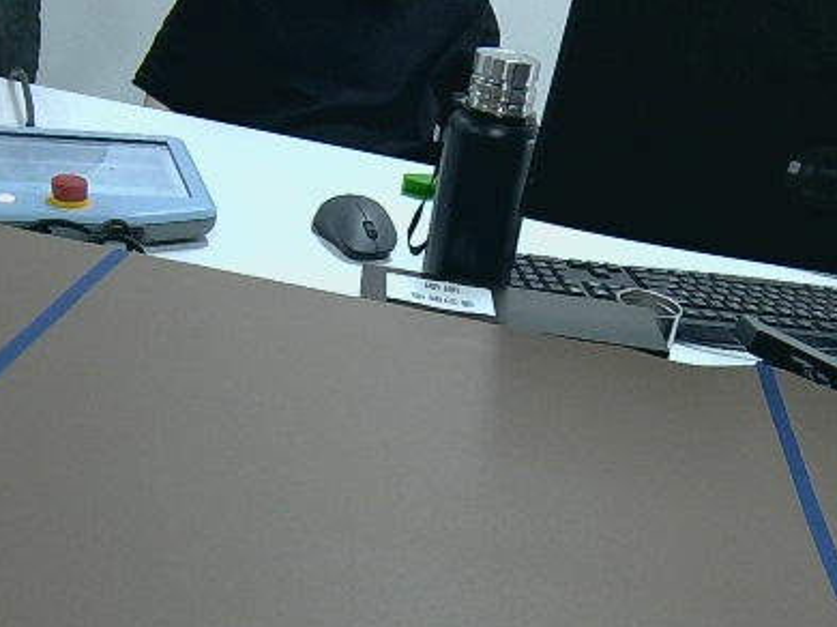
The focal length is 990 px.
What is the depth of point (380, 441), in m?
0.461
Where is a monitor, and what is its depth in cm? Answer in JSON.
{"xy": [773, 106], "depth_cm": 64.6}
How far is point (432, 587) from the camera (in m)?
0.381
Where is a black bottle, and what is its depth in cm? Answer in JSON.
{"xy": [492, 127], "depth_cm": 68.9}
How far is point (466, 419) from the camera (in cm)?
49.2
